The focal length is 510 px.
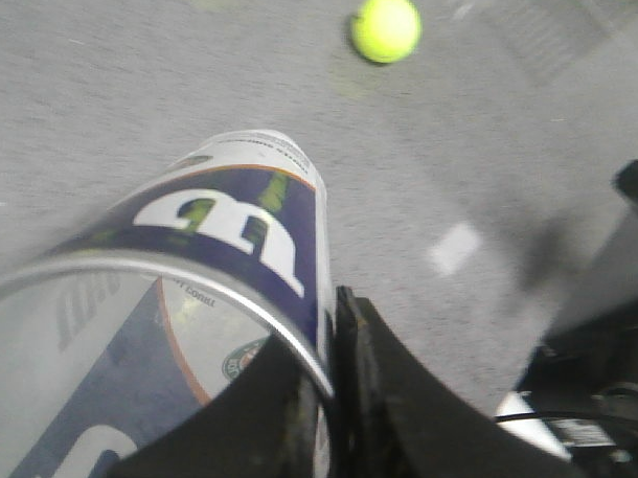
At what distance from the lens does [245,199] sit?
0.129 m

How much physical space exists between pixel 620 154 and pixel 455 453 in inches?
29.37

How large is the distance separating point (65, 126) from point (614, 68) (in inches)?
30.50

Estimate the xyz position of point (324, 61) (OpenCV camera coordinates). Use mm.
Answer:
(6, -176, 502)

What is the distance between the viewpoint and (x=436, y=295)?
45.4 centimetres

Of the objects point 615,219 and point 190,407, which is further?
point 615,219

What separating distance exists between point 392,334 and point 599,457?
517mm

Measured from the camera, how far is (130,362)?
0.145m

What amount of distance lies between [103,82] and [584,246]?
0.509 meters

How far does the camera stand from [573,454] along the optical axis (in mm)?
529

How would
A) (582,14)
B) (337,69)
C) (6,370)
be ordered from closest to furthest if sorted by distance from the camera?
(6,370) < (337,69) < (582,14)

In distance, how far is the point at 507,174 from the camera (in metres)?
0.562

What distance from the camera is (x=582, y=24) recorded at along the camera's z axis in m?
0.784

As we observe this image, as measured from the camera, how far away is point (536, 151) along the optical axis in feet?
1.973

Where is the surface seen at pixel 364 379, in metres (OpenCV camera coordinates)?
(0.008, 0.023, 0.086)

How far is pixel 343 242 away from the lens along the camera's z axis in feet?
1.416

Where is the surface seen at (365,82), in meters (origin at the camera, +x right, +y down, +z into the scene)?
(0.048, -0.160, 0.517)

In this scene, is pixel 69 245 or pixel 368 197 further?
pixel 368 197

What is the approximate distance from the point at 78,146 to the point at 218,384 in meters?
0.272

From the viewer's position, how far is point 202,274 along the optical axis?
9.3 centimetres

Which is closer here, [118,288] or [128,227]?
[128,227]

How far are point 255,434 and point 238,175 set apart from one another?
89mm

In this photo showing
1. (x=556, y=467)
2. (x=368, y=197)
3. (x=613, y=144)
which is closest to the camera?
(x=556, y=467)
